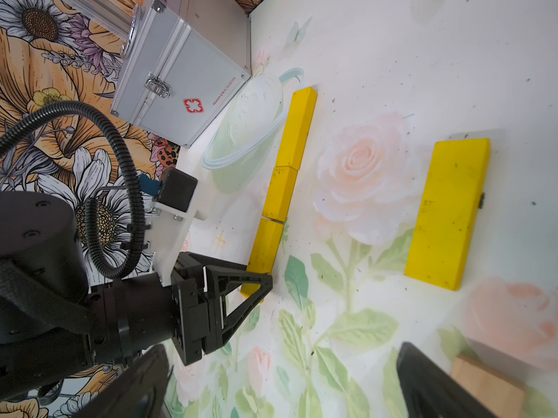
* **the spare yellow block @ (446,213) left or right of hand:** Right.
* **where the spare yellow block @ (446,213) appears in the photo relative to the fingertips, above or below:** Above.
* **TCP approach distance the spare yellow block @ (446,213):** 7.9 cm.
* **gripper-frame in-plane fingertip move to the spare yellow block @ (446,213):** 10.9 cm to the right, 2.1 cm up.
